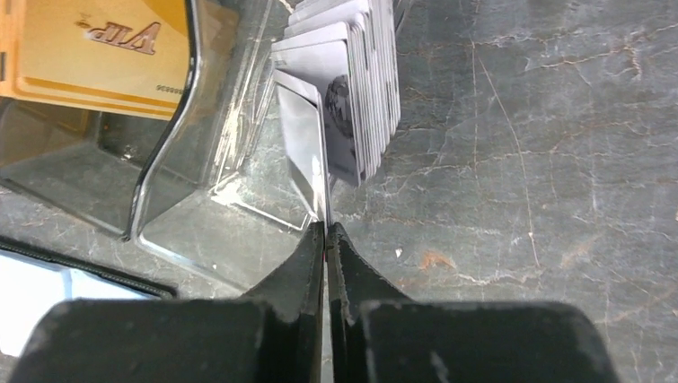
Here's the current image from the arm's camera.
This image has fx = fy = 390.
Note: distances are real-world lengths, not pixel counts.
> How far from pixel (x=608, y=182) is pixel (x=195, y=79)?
21.0 cm
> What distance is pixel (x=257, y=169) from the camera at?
23.2 cm
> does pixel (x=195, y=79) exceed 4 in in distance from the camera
yes
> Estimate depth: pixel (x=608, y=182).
19.9 cm
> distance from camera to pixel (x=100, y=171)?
22.7 cm
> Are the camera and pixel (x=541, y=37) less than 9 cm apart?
no
